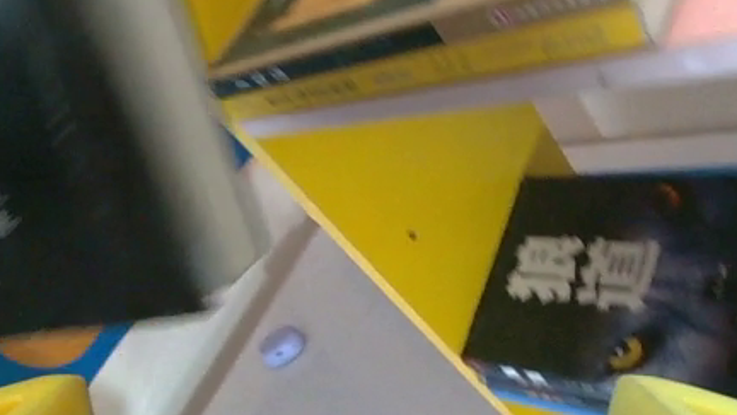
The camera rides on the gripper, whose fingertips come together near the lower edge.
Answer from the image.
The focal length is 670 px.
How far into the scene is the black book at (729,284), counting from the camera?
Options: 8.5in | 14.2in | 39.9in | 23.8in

14.2in

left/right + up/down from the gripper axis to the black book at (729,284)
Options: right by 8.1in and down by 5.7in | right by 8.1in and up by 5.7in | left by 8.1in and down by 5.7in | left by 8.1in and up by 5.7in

right by 8.1in and down by 5.7in

